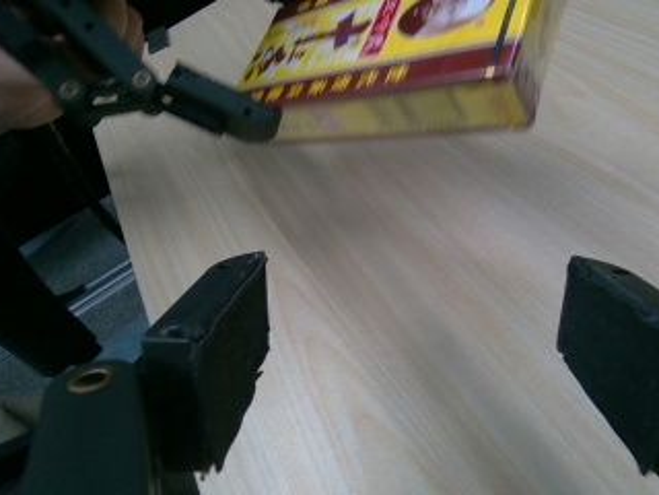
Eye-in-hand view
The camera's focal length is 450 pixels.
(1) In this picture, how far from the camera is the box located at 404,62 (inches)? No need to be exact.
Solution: About 5 in
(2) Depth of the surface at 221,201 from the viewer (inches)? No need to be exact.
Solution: About 11 in
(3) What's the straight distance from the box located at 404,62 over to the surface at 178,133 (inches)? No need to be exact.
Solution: About 10 in
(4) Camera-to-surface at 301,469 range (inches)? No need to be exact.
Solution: About 7 in
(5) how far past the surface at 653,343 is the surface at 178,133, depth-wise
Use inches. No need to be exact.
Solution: About 11 in
